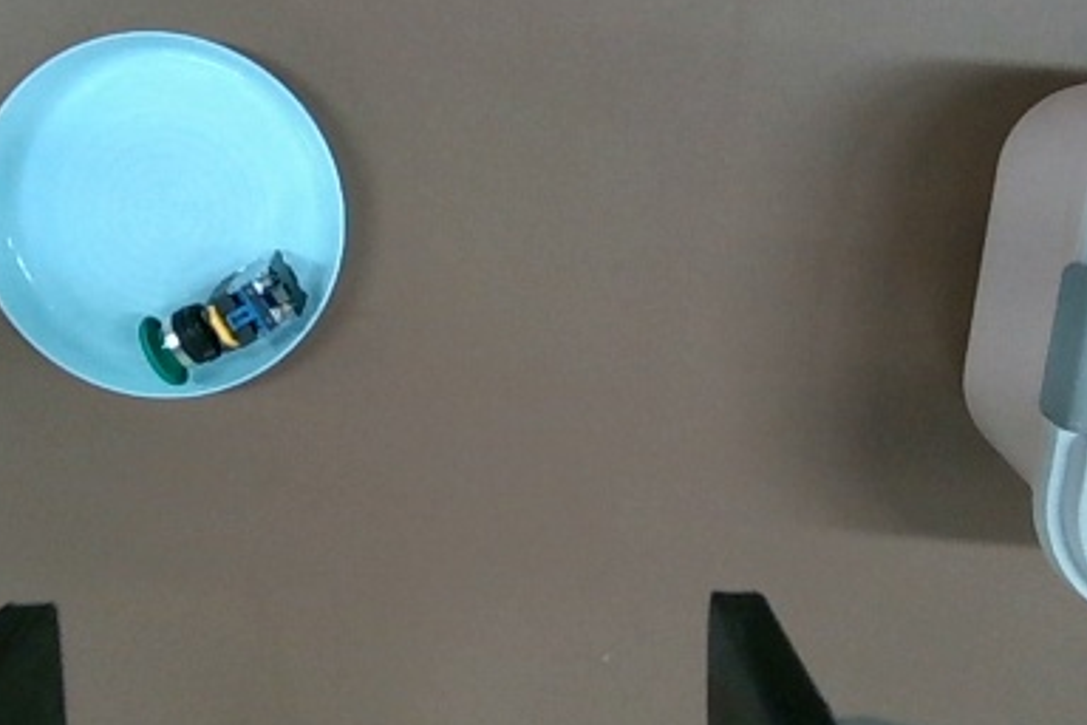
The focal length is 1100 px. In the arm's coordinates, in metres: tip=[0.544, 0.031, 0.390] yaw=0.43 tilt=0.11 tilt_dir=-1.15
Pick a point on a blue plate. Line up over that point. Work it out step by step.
Blue plate: at (148, 165)
Spot straight below the gripper: (442, 174)
Error right in the picture ≈ -0.147 m
Error up in the picture ≈ 0.008 m
Picture right, in the arm's axes = (cos(yaw), sin(yaw)) = (cos(0.43), sin(0.43)) = (0.909, 0.417)
Picture up, in the arm's axes = (-sin(yaw), cos(yaw)) = (-0.417, 0.909)
Move = error right × picture right + error up × picture up = -0.147 × (0.909, 0.417) + 0.008 × (-0.417, 0.909) = (-0.137, -0.054) m
Goal = tip + move = (0.544, 0.031) + (-0.137, -0.054) = (0.407, -0.023) m
Length of the move = √((-0.137)² + (-0.054)²) = 0.147 m
Already lined up (within 0.02 m)? 0.147 ≥ 0.02, so no
